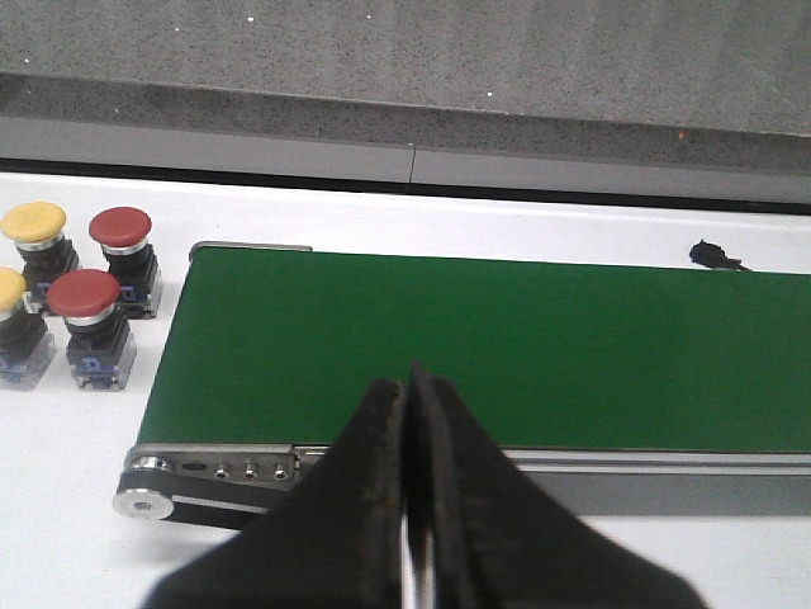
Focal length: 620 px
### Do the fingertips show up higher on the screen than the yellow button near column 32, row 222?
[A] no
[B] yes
A

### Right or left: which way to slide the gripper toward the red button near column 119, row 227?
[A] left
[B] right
A

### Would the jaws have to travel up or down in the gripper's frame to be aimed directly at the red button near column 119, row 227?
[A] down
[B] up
A

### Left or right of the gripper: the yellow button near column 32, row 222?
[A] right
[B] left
B

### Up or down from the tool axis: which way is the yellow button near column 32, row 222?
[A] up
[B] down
B

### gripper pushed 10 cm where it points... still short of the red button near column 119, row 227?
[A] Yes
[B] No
A

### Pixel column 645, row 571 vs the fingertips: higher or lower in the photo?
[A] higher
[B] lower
B

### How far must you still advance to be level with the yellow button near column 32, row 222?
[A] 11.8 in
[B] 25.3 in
A

